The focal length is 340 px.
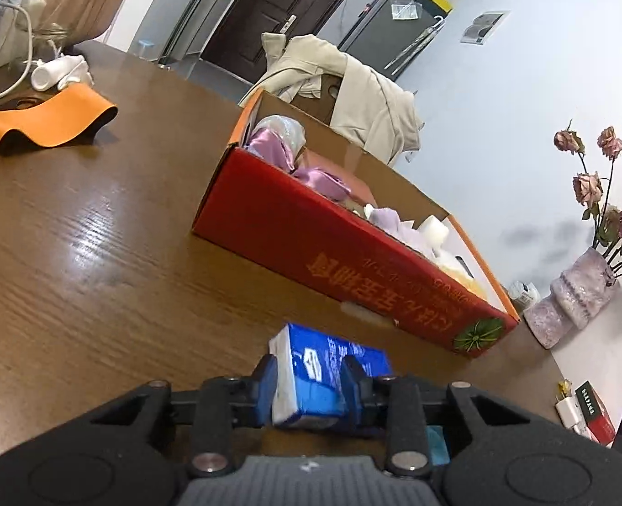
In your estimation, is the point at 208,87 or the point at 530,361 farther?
the point at 208,87

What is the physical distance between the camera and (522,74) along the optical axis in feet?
3.81

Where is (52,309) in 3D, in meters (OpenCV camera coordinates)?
(-0.120, 0.024, 0.123)

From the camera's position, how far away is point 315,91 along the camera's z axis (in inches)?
37.43

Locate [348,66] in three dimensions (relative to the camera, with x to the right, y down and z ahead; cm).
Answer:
(11.4, -57.2, 92.8)

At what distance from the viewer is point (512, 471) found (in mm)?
46

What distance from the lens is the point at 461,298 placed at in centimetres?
26.6

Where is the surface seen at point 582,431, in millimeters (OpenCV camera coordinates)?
(471, 295, 384)

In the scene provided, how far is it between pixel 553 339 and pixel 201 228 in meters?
0.76

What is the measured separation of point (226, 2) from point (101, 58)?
421.8 centimetres

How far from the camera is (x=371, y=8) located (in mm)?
2252

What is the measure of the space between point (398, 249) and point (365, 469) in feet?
0.63

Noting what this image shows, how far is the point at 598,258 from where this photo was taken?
1.730 feet

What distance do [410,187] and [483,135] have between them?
110.8 cm

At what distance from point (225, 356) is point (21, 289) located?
11.2 centimetres

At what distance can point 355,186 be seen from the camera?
40.1 cm

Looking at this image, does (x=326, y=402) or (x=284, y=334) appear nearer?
(x=326, y=402)

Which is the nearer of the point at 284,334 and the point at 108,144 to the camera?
the point at 284,334

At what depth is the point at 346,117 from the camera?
982 millimetres

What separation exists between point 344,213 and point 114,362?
0.16 meters

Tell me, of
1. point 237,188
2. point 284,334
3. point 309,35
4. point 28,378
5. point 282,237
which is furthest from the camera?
point 309,35

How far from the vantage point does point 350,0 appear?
345.0cm

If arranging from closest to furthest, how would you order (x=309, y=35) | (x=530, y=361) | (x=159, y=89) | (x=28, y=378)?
(x=28, y=378)
(x=159, y=89)
(x=530, y=361)
(x=309, y=35)
